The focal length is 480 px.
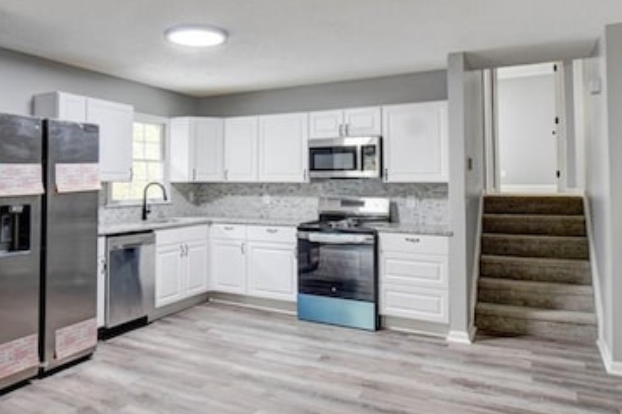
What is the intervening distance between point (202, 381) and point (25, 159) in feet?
6.40

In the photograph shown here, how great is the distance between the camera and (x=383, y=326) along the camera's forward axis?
4900 mm

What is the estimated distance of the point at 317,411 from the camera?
308cm

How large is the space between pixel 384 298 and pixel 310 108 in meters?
2.30

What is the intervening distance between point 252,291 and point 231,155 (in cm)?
163

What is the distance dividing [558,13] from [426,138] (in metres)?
1.75

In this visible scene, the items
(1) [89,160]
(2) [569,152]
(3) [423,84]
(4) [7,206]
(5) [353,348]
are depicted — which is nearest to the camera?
(4) [7,206]

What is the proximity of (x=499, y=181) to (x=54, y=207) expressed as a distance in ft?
19.8

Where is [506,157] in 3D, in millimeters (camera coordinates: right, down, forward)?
(3065, -845, 8406)

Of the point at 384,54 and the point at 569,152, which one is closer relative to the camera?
the point at 384,54

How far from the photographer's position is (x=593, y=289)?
5.06m

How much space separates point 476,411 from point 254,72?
3.43 metres

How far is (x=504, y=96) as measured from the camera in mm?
8382

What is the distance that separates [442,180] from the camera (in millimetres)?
4945

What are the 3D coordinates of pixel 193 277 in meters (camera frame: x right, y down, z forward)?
(-1.31, 0.76, 5.25)

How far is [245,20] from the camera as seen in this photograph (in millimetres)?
3221

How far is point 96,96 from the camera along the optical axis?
15.1 ft

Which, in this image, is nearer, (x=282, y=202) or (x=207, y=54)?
(x=207, y=54)

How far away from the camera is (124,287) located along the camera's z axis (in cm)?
427

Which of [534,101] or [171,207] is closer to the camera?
[171,207]

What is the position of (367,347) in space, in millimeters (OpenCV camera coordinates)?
(434, 1162, 4354)

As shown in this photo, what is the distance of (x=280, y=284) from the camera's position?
5.24 metres

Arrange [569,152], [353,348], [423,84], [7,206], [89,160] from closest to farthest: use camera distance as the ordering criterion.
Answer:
[7,206] < [89,160] < [353,348] < [423,84] < [569,152]
